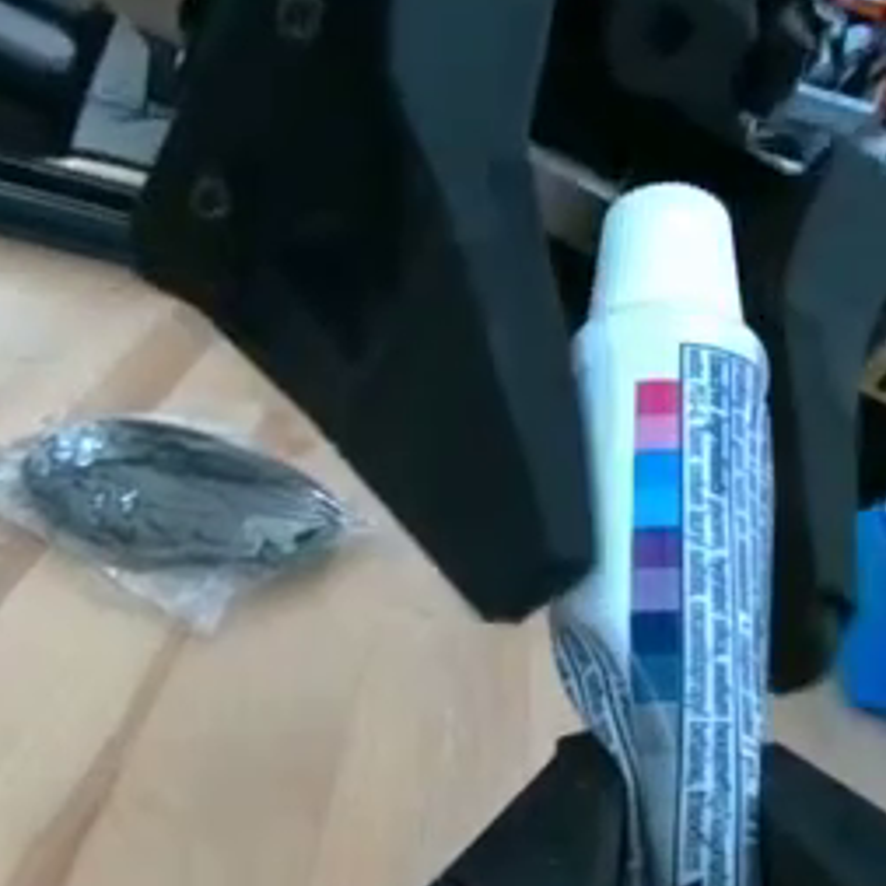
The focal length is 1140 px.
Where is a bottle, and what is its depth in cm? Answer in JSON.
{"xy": [663, 621], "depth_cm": 10.0}
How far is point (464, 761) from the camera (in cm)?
30.7
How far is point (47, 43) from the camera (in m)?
0.137
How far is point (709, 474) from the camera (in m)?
0.105
